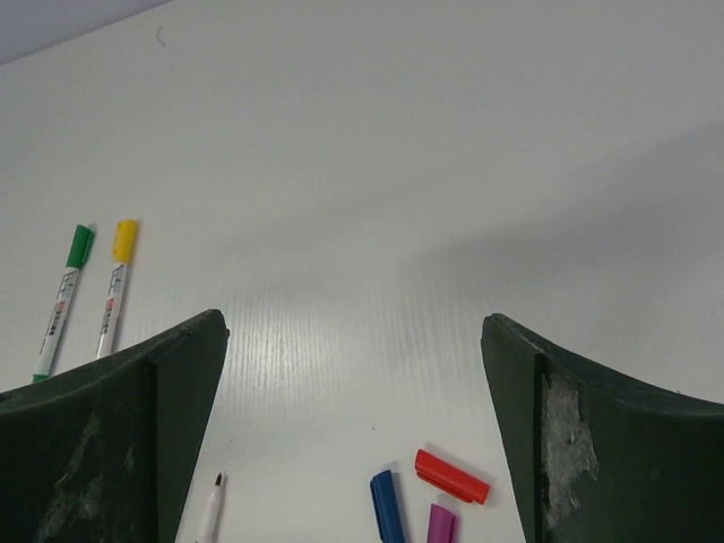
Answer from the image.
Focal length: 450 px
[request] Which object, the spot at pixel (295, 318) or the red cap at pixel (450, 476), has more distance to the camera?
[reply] The spot at pixel (295, 318) is farther.
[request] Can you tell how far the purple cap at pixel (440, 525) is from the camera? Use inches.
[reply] That's 9.2 in.
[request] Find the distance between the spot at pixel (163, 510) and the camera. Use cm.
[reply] Estimated at 10.5 cm.
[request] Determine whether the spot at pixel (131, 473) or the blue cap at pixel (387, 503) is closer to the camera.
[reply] The spot at pixel (131, 473) is nearer.
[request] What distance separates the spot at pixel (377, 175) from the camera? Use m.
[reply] Roughly 0.336 m.
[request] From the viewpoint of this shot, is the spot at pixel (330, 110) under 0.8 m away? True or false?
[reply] true
